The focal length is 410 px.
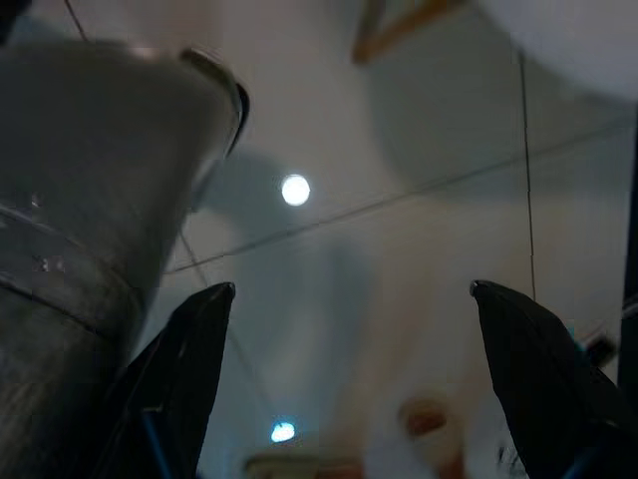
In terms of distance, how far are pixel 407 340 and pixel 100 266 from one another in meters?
0.818

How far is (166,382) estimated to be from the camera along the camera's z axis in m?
0.070

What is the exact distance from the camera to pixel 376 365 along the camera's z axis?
0.852m

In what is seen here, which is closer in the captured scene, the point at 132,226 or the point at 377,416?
the point at 132,226

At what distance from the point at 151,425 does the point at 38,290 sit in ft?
0.109

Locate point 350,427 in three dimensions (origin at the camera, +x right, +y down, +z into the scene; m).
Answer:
(0.069, 0.423, 0.886)

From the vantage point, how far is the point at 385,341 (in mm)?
838

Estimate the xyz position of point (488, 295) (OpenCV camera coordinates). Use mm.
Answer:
(44, 16, 105)

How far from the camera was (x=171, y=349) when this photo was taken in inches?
2.98

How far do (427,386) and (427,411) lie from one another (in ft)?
0.214

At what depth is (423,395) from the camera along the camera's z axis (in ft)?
2.897

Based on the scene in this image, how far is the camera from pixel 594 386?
0.231ft

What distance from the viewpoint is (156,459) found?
0.219 ft

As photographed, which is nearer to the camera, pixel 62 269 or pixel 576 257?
pixel 62 269

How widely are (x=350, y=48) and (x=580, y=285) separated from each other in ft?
2.325

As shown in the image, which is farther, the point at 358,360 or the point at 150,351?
the point at 358,360

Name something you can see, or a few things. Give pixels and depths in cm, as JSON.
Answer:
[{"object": "silver leg", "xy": [91, 229], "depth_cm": 9.0}]

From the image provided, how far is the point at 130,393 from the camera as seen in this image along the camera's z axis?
2.72 inches
